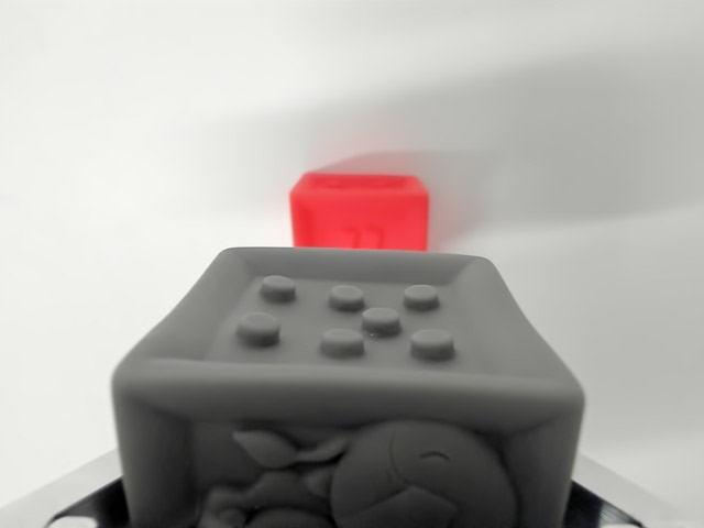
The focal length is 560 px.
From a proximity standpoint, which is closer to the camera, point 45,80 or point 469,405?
point 469,405

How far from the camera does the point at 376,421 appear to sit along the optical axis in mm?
70

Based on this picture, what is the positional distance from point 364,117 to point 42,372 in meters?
0.213

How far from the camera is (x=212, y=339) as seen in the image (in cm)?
7.7

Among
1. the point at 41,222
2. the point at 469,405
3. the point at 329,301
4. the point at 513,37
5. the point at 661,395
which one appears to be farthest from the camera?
the point at 661,395

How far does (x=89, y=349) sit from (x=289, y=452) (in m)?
0.257

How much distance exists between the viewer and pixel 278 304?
90 millimetres

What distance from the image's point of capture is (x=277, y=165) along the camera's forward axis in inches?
10.33

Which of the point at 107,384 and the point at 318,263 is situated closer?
the point at 318,263

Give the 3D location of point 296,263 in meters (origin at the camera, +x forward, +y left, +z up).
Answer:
(0.104, 0.012, 0.000)

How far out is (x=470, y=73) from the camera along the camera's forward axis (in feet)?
0.820

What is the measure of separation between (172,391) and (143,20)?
8.92 inches

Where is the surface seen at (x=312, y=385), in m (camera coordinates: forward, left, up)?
(0.069, 0.006, -0.015)

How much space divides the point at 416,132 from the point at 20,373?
0.783 ft

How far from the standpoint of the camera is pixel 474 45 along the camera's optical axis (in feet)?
0.810

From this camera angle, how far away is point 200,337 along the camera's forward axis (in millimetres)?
77

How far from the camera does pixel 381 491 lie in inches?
2.80

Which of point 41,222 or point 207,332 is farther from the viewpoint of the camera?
point 41,222

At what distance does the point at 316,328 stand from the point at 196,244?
20.6cm

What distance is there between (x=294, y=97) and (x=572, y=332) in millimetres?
181

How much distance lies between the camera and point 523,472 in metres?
0.073

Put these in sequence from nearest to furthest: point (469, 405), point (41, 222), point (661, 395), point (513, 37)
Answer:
point (469, 405), point (513, 37), point (41, 222), point (661, 395)

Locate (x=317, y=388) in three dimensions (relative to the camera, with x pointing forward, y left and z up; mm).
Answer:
(69, 5, -15)
